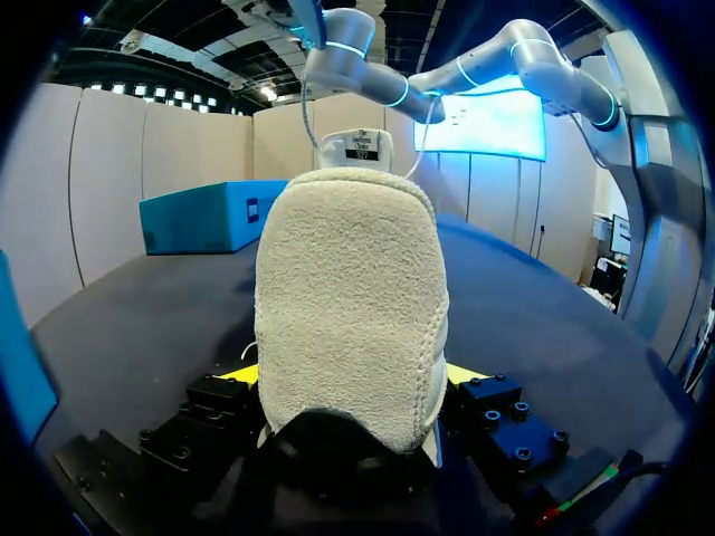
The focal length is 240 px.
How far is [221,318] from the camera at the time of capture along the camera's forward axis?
0.21 m

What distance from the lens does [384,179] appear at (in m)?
0.06

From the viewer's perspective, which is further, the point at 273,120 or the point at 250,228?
the point at 273,120

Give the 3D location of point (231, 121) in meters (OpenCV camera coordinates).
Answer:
(-1.445, -1.781, 2.061)

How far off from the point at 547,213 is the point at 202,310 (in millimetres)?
2686

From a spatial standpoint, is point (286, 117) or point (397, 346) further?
point (286, 117)

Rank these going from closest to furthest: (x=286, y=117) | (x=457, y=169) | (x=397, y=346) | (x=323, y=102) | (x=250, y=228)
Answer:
1. (x=397, y=346)
2. (x=250, y=228)
3. (x=457, y=169)
4. (x=323, y=102)
5. (x=286, y=117)

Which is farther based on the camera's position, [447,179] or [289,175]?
[289,175]

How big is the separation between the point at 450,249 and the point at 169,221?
0.61 m

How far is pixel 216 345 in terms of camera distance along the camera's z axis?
171 mm

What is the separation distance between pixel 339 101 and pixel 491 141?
1.60 metres

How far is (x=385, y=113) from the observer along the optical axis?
189.7 cm

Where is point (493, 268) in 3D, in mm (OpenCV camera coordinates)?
(235, -8, 355)

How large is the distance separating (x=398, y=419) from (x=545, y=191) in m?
2.64

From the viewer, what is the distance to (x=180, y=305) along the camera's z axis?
227 millimetres

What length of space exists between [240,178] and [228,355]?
9.369 ft

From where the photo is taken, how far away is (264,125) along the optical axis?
2293 millimetres

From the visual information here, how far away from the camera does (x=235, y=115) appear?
2.08m

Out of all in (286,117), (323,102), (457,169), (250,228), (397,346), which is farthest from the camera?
(286,117)

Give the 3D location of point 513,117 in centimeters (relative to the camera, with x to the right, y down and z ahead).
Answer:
(107.7, -106.1, 107.4)

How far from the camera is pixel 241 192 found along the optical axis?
1.408 feet

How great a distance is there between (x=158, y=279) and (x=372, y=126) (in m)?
2.29

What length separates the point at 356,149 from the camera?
7.02 inches
